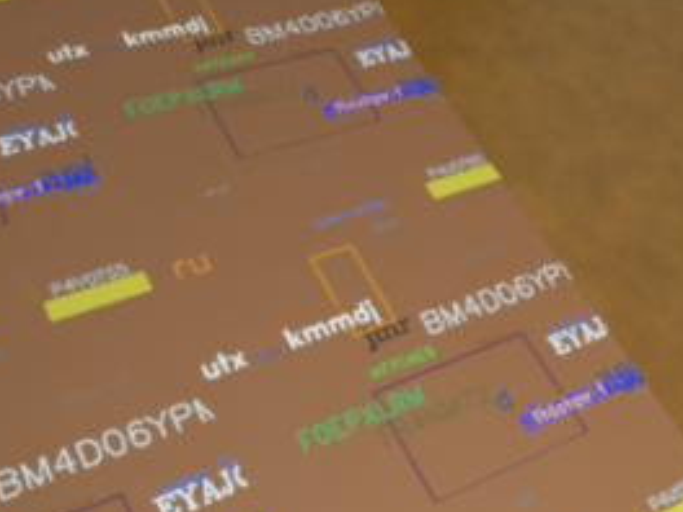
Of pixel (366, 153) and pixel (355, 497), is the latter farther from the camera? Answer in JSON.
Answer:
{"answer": false}
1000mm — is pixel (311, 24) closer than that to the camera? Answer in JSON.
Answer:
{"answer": true}
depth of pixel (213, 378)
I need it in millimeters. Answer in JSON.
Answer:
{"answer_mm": 512}
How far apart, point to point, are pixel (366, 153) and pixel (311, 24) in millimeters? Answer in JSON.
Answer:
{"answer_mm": 110}
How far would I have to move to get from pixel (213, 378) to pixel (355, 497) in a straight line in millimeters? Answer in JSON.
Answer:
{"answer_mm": 91}
